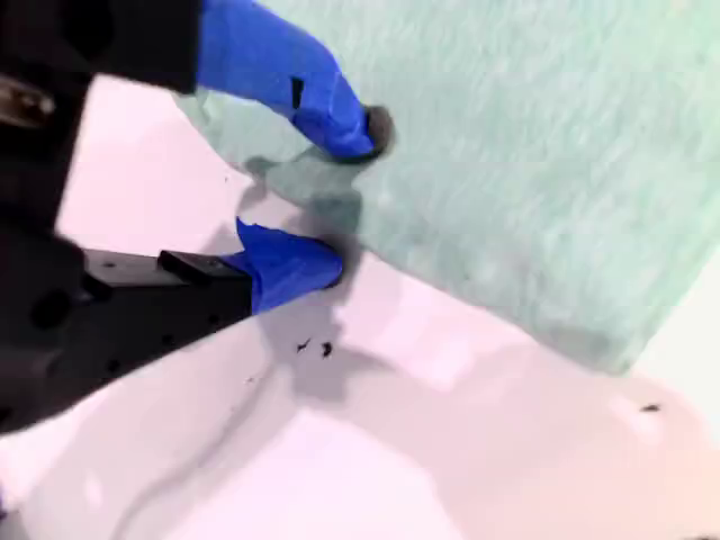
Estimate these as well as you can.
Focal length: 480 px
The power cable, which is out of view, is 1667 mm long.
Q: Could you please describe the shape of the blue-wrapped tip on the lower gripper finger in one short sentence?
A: It is roughly cone-shaped, narrowing towards a rounded end.
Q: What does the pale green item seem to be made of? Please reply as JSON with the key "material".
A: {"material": "fabric"}
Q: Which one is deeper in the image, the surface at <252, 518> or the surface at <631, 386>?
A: surface at <252, 518>
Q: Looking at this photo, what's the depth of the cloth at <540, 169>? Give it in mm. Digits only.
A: 119
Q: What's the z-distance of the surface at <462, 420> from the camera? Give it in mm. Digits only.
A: 124
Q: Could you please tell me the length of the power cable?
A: 1667 mm
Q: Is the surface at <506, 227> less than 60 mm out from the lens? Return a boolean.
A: False
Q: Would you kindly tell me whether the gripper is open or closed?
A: It is open.
